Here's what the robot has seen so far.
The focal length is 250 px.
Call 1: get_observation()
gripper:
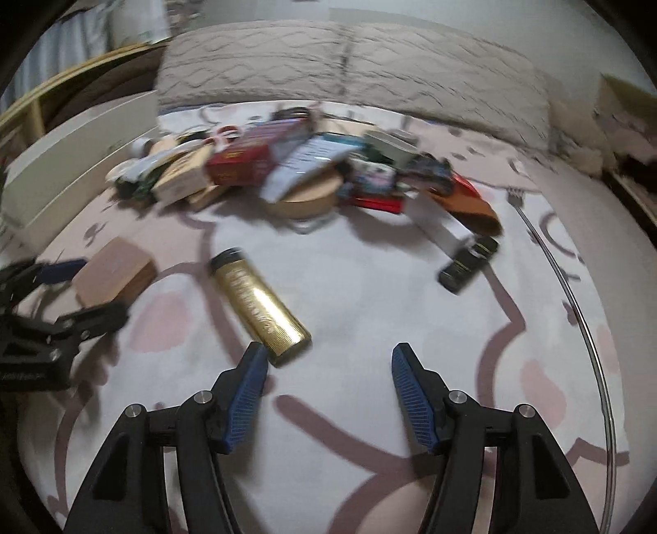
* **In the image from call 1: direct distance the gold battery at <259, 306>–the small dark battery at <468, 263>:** 14.2 centimetres
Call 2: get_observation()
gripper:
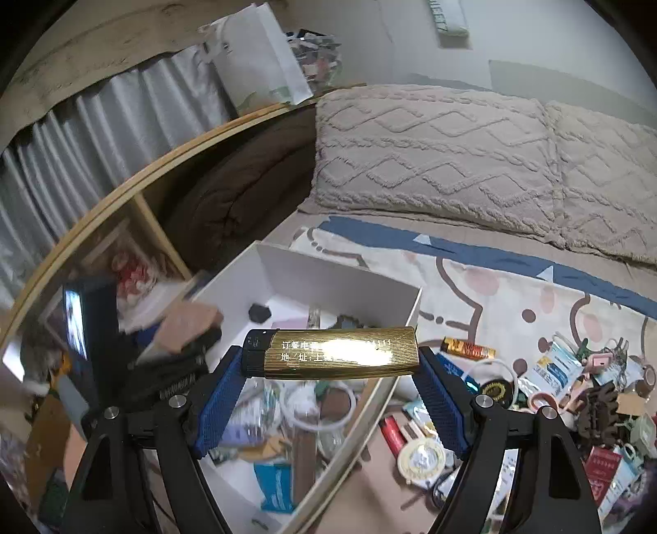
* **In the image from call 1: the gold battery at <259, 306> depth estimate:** 13.0 centimetres
